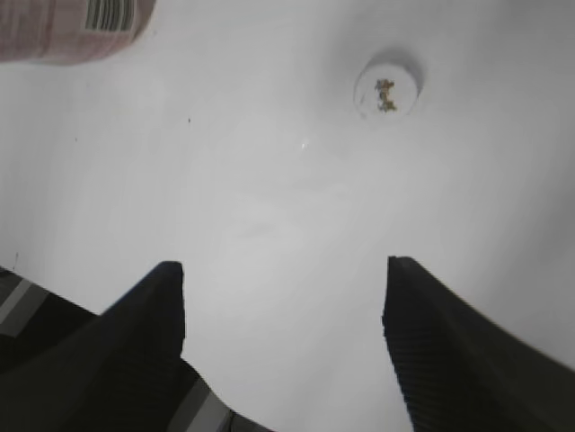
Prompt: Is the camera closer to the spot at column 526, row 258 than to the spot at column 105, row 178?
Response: Yes

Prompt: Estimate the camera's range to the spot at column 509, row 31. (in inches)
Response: 7.7

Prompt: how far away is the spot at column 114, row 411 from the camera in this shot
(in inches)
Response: 3.0

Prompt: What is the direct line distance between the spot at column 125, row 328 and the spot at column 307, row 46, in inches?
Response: 6.8

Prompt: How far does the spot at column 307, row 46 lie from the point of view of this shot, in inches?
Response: 8.6

